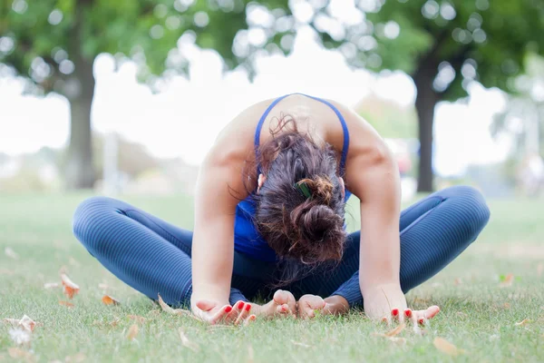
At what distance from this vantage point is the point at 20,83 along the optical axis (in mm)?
18344

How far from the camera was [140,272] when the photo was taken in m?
2.72

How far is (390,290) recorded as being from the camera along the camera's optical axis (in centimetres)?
248

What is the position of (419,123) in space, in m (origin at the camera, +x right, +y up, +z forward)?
(3.70, 1.45, 17.06)

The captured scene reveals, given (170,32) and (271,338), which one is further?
(170,32)

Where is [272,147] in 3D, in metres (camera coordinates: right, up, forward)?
(0.00, 0.12, 2.34)

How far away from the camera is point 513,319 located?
2.45m

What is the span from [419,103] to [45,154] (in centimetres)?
1909

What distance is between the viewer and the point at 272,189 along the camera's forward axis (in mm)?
2254

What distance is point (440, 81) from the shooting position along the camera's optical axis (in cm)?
1736

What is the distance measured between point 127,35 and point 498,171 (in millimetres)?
27091

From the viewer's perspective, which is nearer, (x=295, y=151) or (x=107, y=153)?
(x=295, y=151)

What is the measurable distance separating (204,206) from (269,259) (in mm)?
520

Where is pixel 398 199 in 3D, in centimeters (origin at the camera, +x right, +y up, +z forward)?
(47, -7, 252)

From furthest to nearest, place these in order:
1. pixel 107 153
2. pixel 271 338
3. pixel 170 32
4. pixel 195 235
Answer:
1. pixel 107 153
2. pixel 170 32
3. pixel 195 235
4. pixel 271 338

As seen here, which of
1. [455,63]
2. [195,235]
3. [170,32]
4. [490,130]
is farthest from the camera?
[490,130]

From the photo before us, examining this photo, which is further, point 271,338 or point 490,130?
point 490,130

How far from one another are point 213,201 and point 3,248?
153 inches

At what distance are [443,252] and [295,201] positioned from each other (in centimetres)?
87

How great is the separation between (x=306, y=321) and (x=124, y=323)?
0.63 m

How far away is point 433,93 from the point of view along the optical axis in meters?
17.1

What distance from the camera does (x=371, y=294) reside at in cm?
253

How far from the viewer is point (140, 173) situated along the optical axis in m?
35.3
